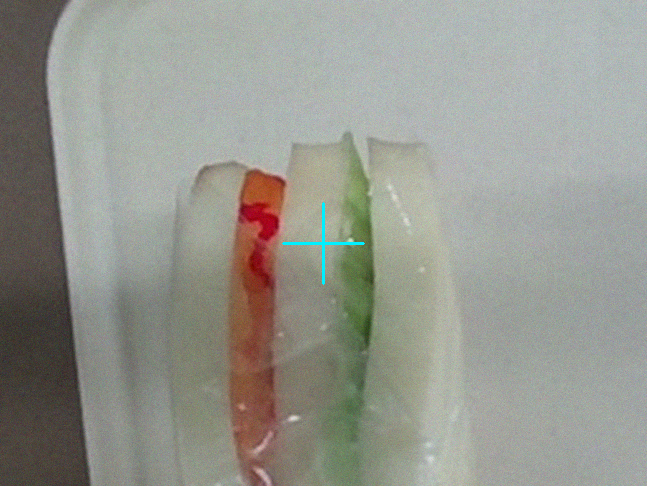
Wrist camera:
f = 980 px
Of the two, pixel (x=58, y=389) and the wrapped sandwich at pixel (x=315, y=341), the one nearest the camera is the wrapped sandwich at pixel (x=315, y=341).
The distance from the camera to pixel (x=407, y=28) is 10.7 in.
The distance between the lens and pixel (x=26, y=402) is 11.4 in.
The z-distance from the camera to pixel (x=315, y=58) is 10.8 in.
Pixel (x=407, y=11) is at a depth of 10.7 in.
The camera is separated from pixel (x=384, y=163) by 7.7 in.
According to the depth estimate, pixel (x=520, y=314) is 10.7 in from the camera.
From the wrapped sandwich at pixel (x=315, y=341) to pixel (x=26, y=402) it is 5.7 in.
